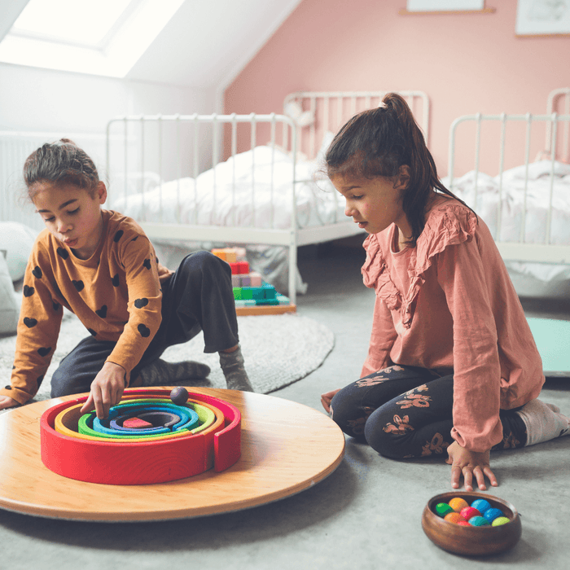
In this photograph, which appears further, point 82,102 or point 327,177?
point 82,102

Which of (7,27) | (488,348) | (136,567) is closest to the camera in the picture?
(136,567)

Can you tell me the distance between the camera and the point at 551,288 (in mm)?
3045

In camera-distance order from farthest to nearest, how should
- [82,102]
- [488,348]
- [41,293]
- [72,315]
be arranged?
[82,102], [72,315], [41,293], [488,348]

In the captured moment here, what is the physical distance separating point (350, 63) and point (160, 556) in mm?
4041

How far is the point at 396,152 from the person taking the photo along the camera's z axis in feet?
3.59

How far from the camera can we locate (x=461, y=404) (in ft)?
3.52

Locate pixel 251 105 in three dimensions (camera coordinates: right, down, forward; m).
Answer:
(-0.24, -1.30, 4.72)

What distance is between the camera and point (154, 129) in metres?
4.19

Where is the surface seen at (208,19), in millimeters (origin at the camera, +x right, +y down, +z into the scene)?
(-472, -1647, 4035)

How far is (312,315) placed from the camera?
8.48ft

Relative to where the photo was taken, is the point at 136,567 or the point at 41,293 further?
the point at 41,293

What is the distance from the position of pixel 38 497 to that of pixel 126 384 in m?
0.28

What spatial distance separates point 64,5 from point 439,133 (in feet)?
7.77

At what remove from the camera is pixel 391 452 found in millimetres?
1193

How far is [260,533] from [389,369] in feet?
1.71

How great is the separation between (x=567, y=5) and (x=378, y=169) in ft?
11.4

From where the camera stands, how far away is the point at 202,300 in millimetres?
1508

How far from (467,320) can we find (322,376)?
76cm

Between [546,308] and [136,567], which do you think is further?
[546,308]

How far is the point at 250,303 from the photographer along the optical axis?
2.59 metres

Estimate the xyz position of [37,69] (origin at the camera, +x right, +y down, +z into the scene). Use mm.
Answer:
(-1272, -1105, 3342)

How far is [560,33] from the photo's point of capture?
12.8 feet
